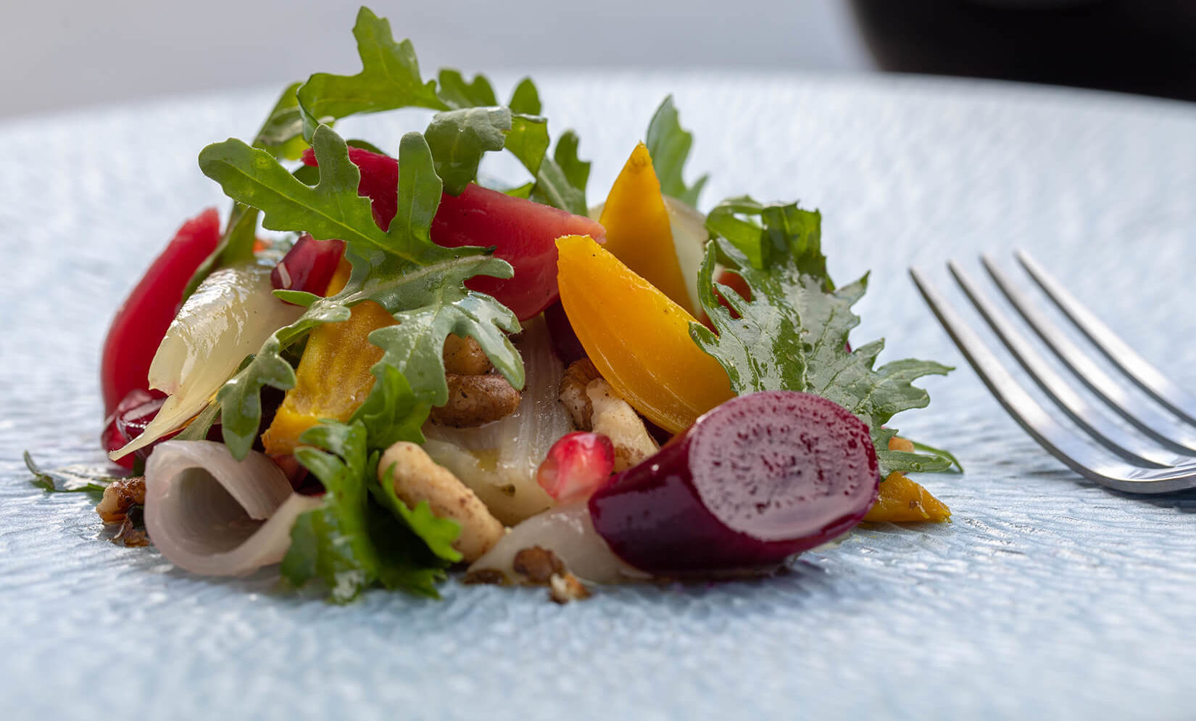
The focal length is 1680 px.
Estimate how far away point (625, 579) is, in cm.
22.3
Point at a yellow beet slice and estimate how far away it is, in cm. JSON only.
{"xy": [329, 371], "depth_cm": 23.6}
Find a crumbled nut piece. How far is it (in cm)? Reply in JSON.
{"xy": [441, 496], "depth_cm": 22.0}
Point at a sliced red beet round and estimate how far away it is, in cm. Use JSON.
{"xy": [743, 487], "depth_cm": 21.8}
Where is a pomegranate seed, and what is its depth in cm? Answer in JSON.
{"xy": [577, 466], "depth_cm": 22.9}
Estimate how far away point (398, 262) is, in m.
0.251
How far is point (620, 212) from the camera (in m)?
0.269
